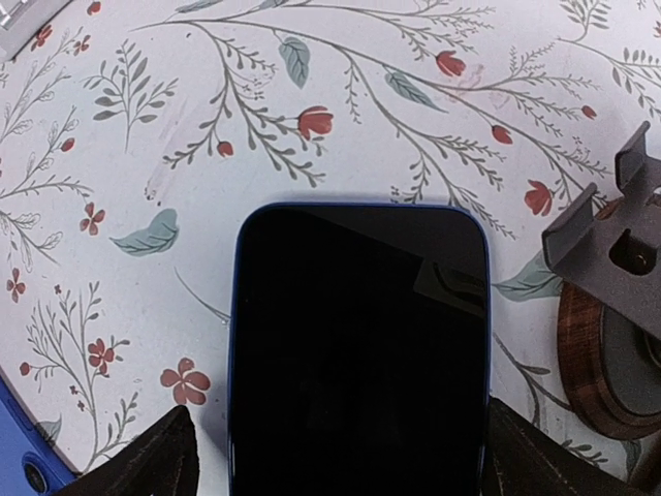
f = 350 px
Q: Project the fingertip-to-black phone @ column 358, row 343 vector onto the approach axis: how long is it?
A: 0.010 m
Q: What left-right shift would put the TCP in line with the black phone @ column 358, row 343?
A: 0.006 m right
Q: Up-down offset from the TCP line to the black phone @ column 358, row 343, per the wrist camera?
A: 0.024 m up
